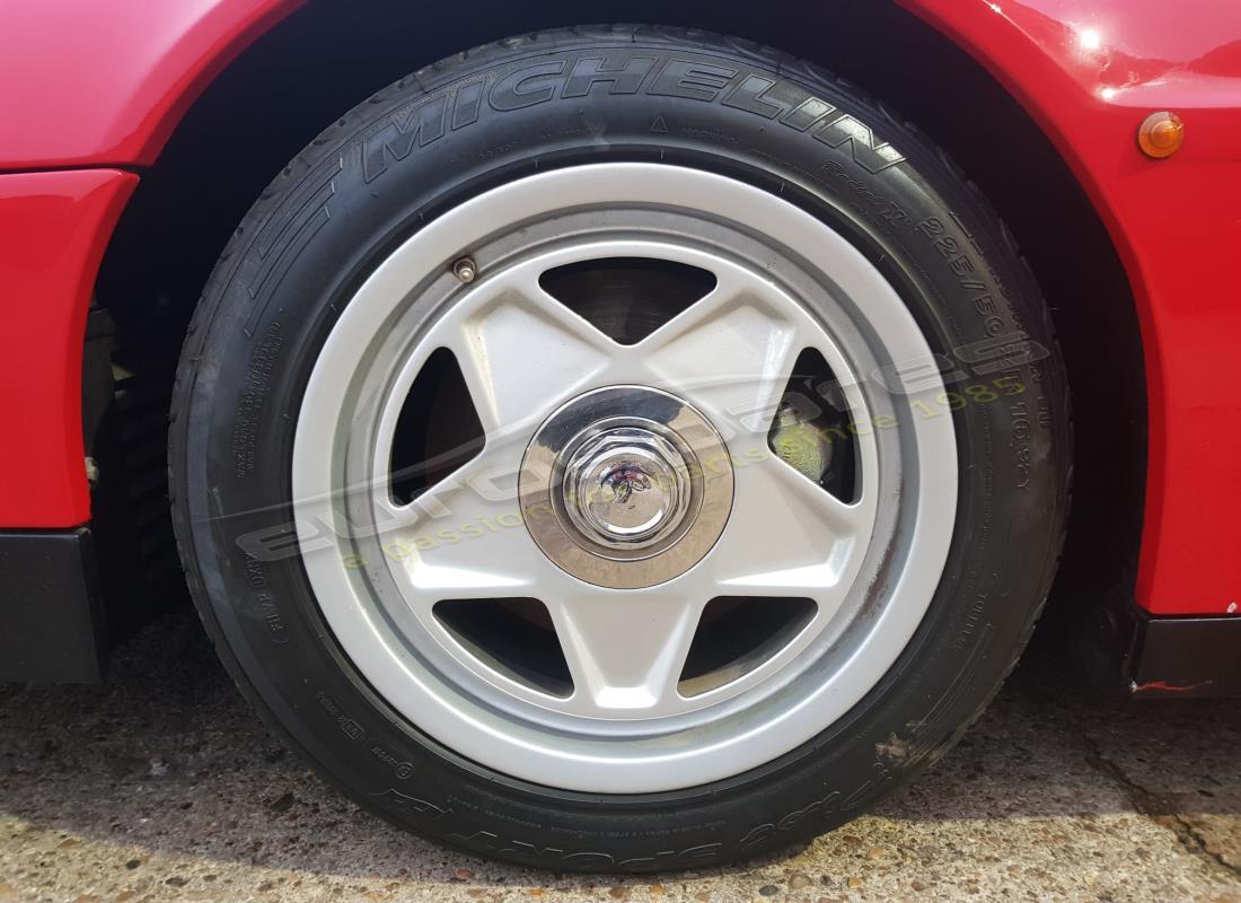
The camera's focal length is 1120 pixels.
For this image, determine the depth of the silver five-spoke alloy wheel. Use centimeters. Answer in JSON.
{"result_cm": 76.3}
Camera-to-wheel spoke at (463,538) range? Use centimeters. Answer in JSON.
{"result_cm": 78.3}
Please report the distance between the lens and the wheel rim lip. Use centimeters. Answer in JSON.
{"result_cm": 80.5}
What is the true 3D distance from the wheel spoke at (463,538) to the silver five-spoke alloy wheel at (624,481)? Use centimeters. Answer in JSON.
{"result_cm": 12.1}
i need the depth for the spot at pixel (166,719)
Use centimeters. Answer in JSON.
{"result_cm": 98.4}
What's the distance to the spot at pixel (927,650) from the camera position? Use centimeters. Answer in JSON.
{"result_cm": 78.7}
